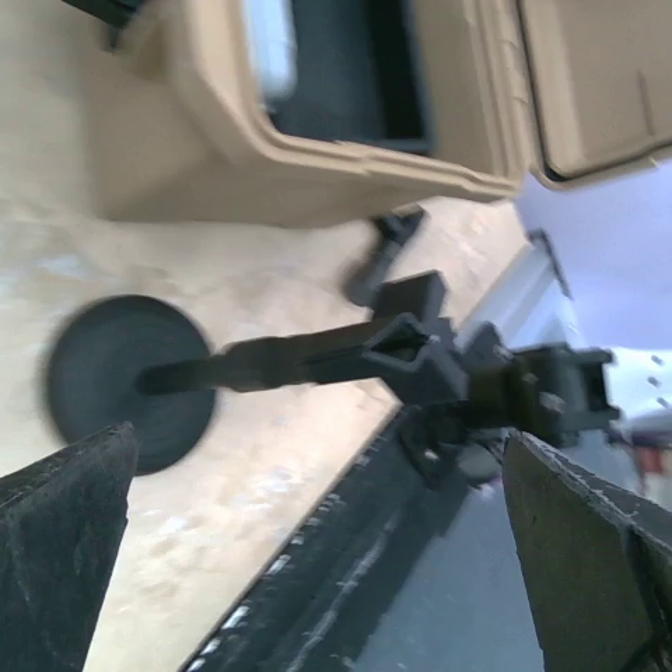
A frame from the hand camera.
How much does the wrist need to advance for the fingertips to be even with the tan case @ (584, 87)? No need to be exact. approx. 32cm
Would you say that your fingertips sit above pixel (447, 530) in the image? yes
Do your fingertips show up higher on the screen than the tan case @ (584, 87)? no
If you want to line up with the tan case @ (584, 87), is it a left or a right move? right
